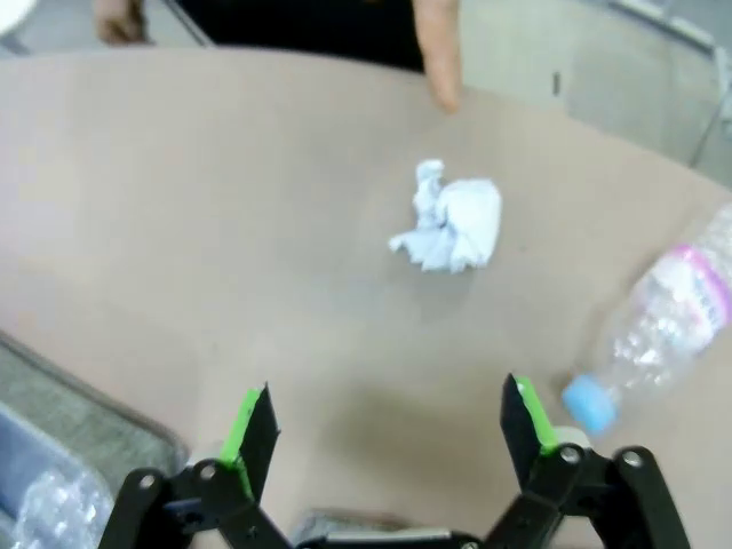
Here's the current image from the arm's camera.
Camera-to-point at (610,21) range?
44.4 inches
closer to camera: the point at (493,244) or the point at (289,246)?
The point at (493,244)
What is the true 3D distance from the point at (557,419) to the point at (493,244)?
4.3 inches
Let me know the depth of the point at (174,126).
10.8 inches
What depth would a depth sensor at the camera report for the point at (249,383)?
9.7 inches
